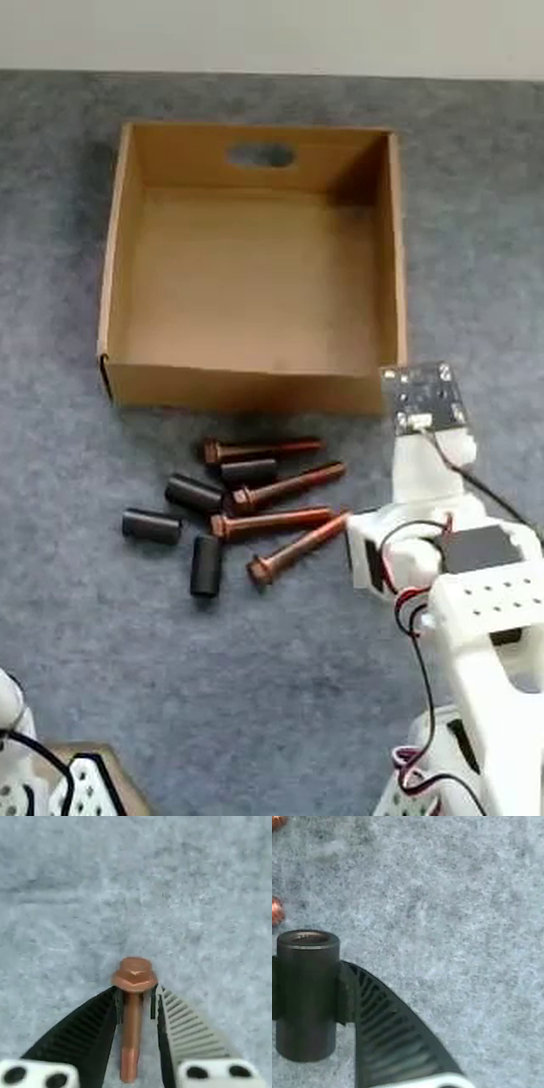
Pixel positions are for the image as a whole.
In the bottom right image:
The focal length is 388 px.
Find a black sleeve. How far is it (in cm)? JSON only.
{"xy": [306, 991], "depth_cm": 11.2}
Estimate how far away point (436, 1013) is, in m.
0.14
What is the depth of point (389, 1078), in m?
0.08
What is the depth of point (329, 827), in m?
0.14
